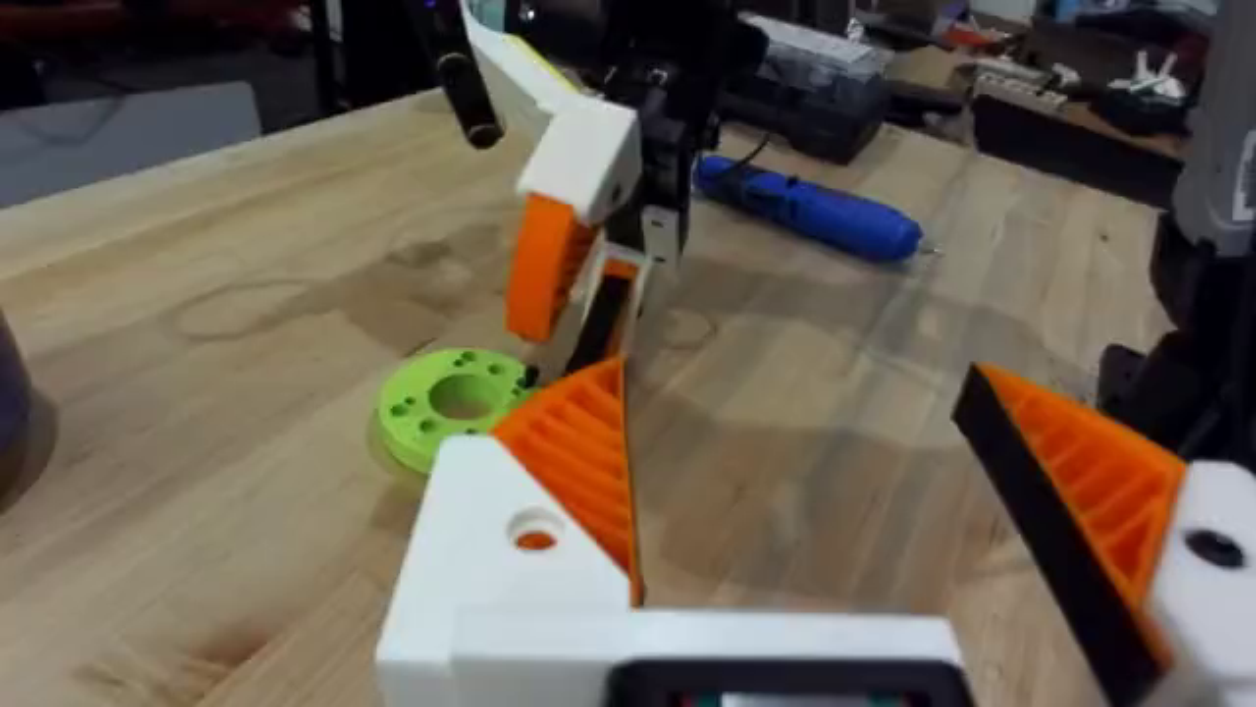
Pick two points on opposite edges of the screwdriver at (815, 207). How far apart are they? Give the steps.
True span ≈ 4.3 cm
Opposite edges: (806, 236), (822, 188)
Span in the image = √((822 − 806)² + (236 − 188)²) = 51 px
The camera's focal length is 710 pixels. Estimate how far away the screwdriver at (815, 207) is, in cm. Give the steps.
Distance from the camera = focal length × true span / span in the image = 710 × 4.3 / 51 = 59.9 cm
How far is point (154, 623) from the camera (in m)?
0.28
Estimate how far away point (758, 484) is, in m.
0.39
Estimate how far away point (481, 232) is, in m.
0.56
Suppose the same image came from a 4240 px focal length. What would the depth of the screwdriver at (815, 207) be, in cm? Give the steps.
Distance from the camera = focal length × true span / span in the image = 4240 × 4.3 / 51 = 357.5 cm
